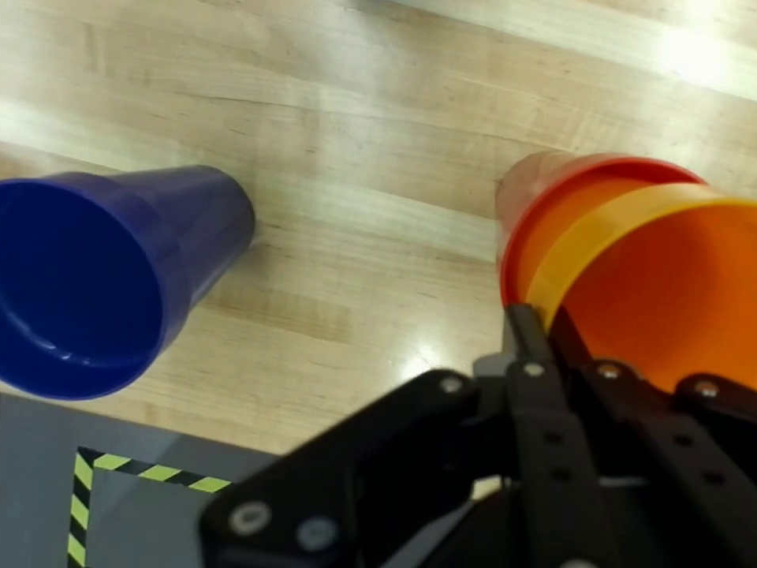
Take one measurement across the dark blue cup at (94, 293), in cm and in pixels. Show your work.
Physical size ≈ 8.7 cm
Opposite edges: (89, 174), (100, 397)
Size in pixels = √((100 − 89)² + (397 − 174)²) = 223 px
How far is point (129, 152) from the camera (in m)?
0.350
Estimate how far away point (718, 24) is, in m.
0.323
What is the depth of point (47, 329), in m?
0.256
